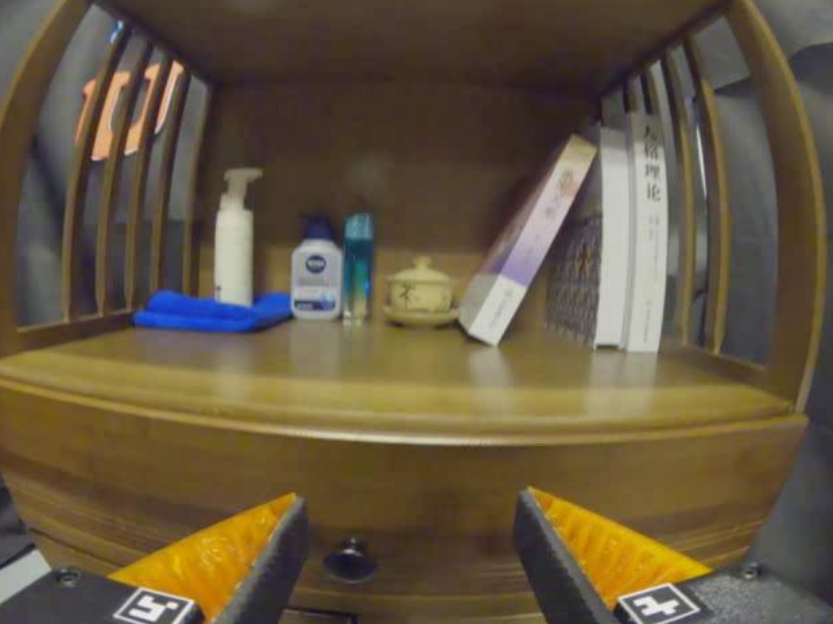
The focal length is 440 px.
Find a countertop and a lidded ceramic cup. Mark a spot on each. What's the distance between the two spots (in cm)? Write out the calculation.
Countertop: at (395, 383), depth ≈ 25.2 cm
Lidded ceramic cup: at (422, 289), depth ≈ 45.8 cm
Offset across the image ≈ 8.7 cm
Depth offset = 45.8 - 25.2 = 20.6 cm
Distance = √(offset across the image² + depth offset²) = √(8.7² + 20.6²) = 22.4 cm
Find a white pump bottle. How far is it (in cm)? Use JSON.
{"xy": [236, 237], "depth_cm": 45.4}
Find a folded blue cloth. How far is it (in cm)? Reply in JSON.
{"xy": [210, 312], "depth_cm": 39.8}
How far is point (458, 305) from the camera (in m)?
0.524
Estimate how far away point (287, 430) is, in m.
0.185
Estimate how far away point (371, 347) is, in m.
0.362
